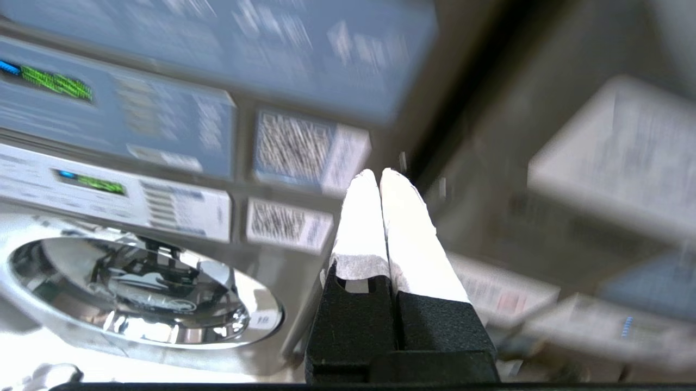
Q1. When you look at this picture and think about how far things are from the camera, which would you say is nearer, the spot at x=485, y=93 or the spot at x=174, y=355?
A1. Closer: the spot at x=485, y=93

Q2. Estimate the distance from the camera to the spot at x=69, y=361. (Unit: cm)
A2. Estimated at 103.1 cm.

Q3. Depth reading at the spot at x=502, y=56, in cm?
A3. The camera is 26.2 cm from the spot at x=502, y=56.

